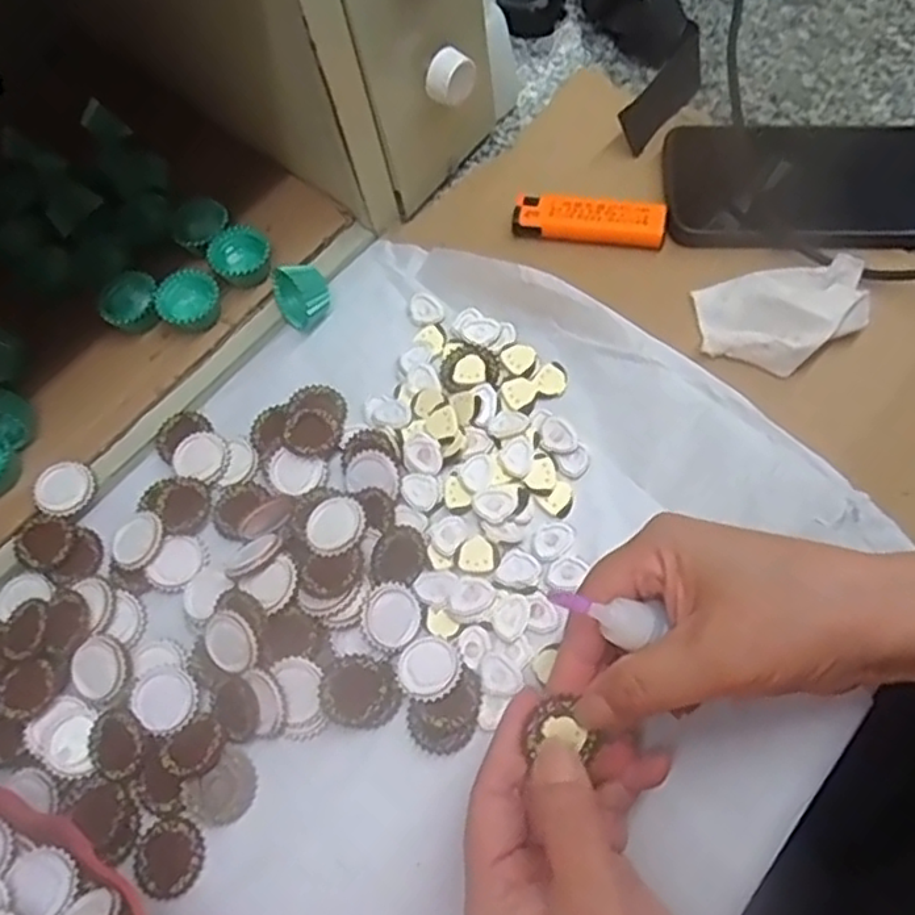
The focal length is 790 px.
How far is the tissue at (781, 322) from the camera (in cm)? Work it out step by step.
Opposite edges: (701, 340), (870, 302)
Real size ≈ 8.2 cm
Size in the image = √((870 - 701)² + (340 - 302)²) = 173 px
Depth = focal length × real size / size in the image = 790 × 8.2 / 173 = 37.4 cm
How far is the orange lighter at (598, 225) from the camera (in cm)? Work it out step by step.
Opposite edges: (512, 213), (666, 228)
Real size ≈ 8.2 cm
Size in the image = √((666 - 512)² + (228 - 213)²) = 155 px
Depth = focal length × real size / size in the image = 790 × 8.2 / 155 = 41.8 cm
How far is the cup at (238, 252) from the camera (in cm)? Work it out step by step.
Opposite edges: (206, 256), (271, 256)
Real size ≈ 3.5 cm
Size in the image = 271 - 206 = 65 px
Depth = focal length × real size / size in the image = 790 × 3.5 / 65 = 42.5 cm
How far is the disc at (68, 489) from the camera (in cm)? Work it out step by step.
Opposite edges: (32, 489), (96, 489)
Real size ≈ 3.1 cm
Size in the image = 96 - 32 = 64 px
Depth = focal length × real size / size in the image = 790 × 3.1 / 64 = 38.3 cm
